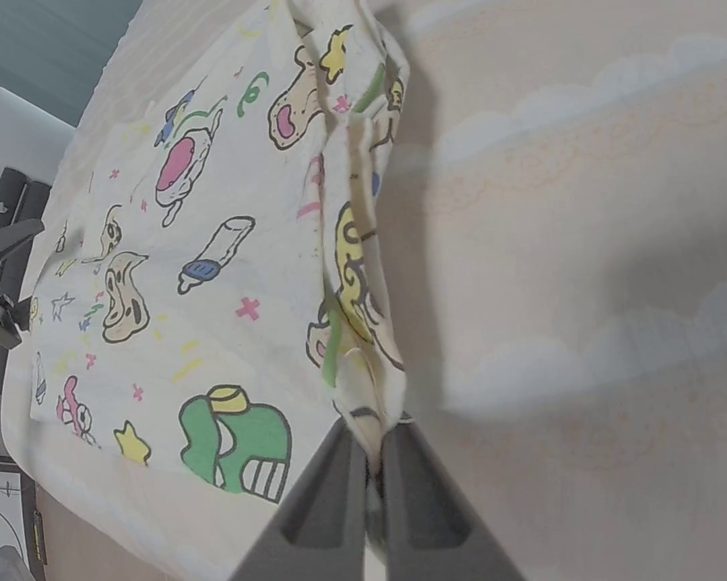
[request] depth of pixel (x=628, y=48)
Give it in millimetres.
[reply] 80 millimetres
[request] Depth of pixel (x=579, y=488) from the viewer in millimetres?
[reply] 71 millimetres
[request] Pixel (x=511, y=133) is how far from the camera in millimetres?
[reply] 98 millimetres
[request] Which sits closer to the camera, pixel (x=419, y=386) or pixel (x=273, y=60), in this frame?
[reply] pixel (x=419, y=386)
